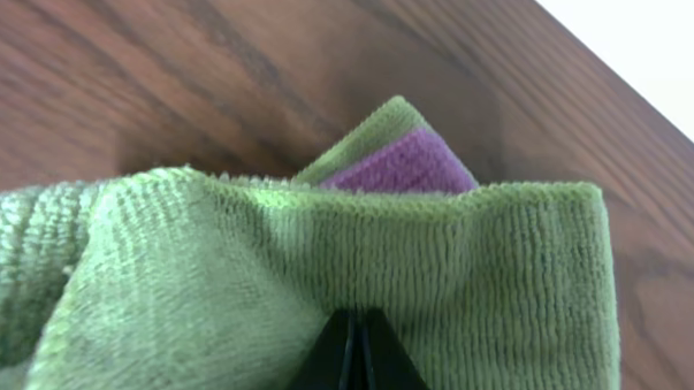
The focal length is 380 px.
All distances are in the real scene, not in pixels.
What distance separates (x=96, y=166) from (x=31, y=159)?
1.7 centimetres

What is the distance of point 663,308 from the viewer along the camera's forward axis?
0.19 m

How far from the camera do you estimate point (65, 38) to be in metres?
0.12

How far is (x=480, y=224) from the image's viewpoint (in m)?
0.10

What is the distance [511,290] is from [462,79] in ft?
0.36

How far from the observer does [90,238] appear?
96 millimetres

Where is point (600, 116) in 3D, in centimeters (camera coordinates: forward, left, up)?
(19.8, -13.7, 4.2)

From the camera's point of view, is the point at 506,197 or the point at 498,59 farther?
the point at 498,59

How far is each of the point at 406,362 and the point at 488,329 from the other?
0.135ft

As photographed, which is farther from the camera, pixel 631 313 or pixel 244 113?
pixel 631 313

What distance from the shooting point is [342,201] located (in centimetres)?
10.8

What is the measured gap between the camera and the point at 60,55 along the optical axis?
0.12 meters

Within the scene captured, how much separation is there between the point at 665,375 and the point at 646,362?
0.01 meters

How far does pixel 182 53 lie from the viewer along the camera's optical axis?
13.5 cm

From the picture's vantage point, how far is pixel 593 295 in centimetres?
9.2

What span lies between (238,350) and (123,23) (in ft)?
0.39

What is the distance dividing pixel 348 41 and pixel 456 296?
0.11 m

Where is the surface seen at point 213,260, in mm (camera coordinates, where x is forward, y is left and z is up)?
(97, 35, -17)

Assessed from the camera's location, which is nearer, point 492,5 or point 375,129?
point 375,129

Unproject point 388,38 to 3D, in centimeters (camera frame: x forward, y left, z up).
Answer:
(16.3, -1.8, 6.9)

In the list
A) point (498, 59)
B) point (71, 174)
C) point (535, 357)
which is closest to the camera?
point (535, 357)

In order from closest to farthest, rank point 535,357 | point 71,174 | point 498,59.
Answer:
point 535,357 → point 71,174 → point 498,59

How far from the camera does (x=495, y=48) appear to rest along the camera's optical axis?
181 millimetres
